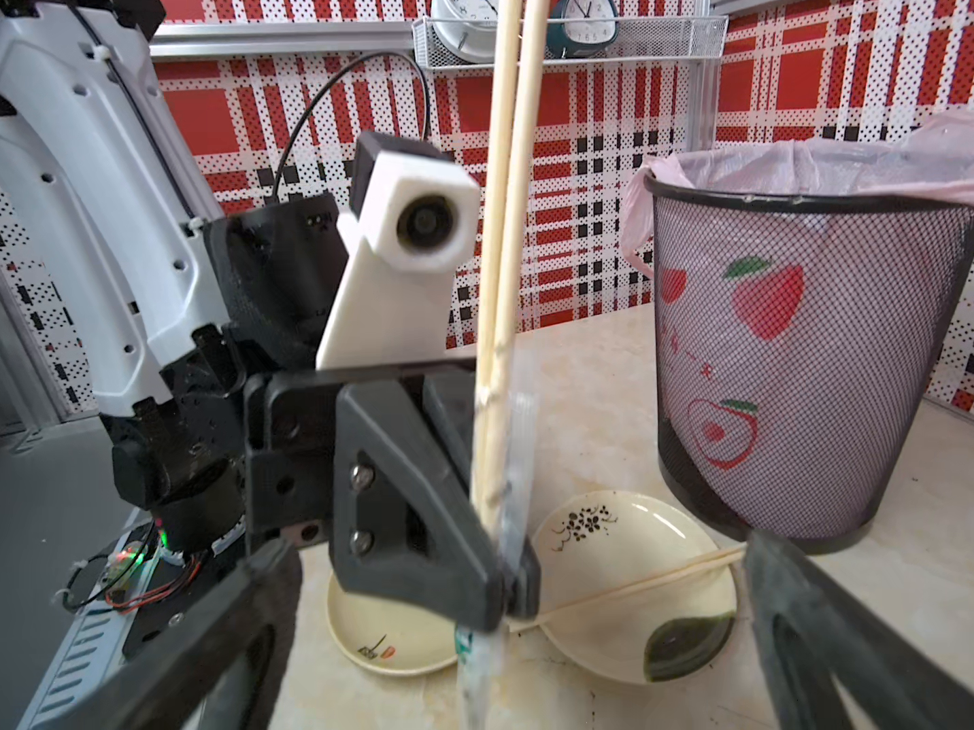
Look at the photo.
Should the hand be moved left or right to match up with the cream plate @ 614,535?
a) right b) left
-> a) right
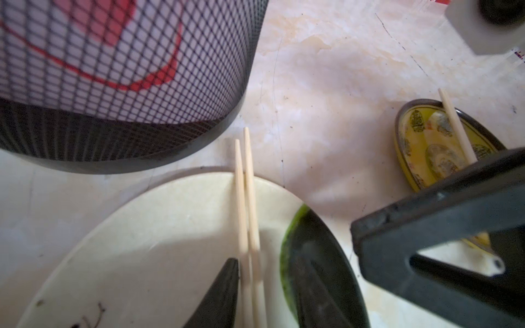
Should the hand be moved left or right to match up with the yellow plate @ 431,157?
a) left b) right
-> b) right
